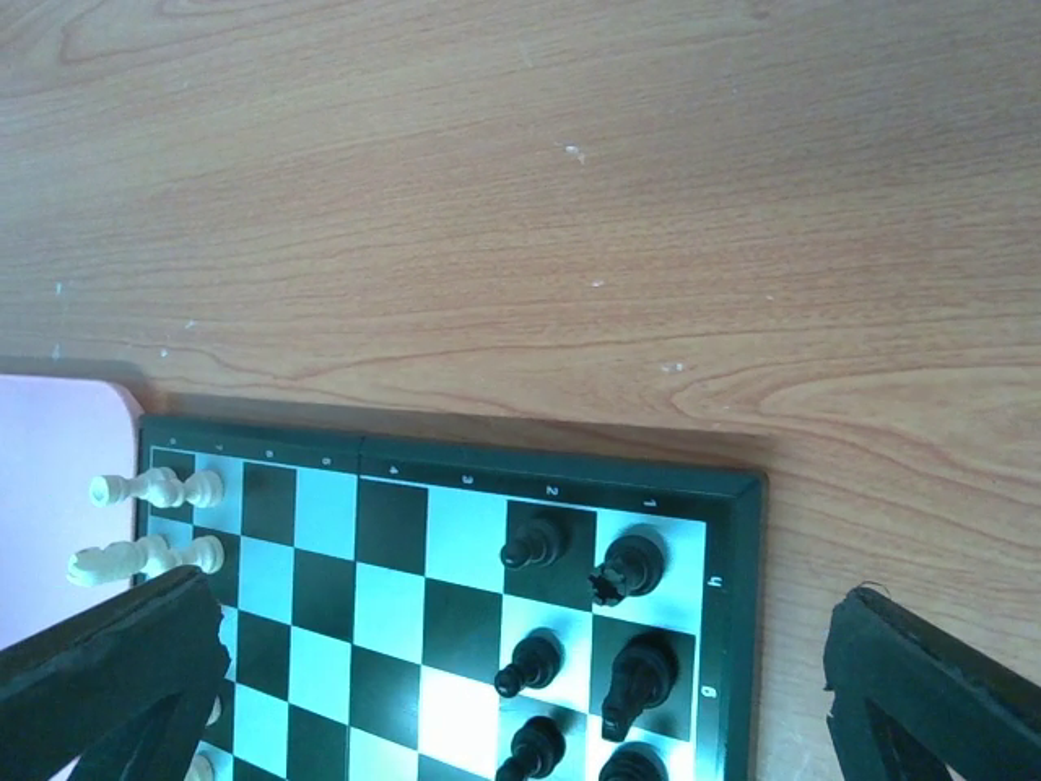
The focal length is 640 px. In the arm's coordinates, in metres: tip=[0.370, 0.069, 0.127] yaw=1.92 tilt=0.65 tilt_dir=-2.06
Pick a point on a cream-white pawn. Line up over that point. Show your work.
Cream-white pawn: at (150, 557)
Spot straight below the gripper: (687, 515)
Error right in the image ≈ -0.235 m
Error up in the image ≈ -0.039 m
Image right, in the arm's axes = (cos(yaw), sin(yaw)) = (cos(1.92), sin(1.92)) = (-0.342, 0.940)
Image up, in the arm's axes = (-sin(yaw), cos(yaw)) = (-0.940, -0.342)
Move = error right * image right + error up * image up = -0.235 * (-0.342, 0.940) + (-0.039) * (-0.940, -0.342) = (0.117, -0.208) m
Target = tip + move = (0.370, 0.069) + (0.117, -0.208) = (0.487, -0.139) m
Distance to move = sqrt(0.117^2 + (-0.208)^2) = 0.239 m
Already lined up (within 0.02 m)? 0.239 >= 0.02, so no
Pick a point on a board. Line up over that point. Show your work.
Board: at (374, 609)
Spot straight below the gripper: (687, 515)
Error right in the image ≈ -0.115 m
Error up in the image ≈ -0.046 m
Image right, in the arm's axes = (cos(yaw), sin(yaw)) = (cos(1.92), sin(1.92)) = (-0.342, 0.940)
Image up, in the arm's axes = (-sin(yaw), cos(yaw)) = (-0.940, -0.342)
Move = error right * image right + error up * image up = -0.115 * (-0.342, 0.940) + (-0.046) * (-0.940, -0.342) = (0.083, -0.092) m
Target = tip + move = (0.370, 0.069) + (0.083, -0.092) = (0.453, -0.023) m
Distance to move = sqrt(0.083^2 + (-0.092)^2) = 0.124 m
Already lined up (within 0.02 m)? 0.124 >= 0.02, so no
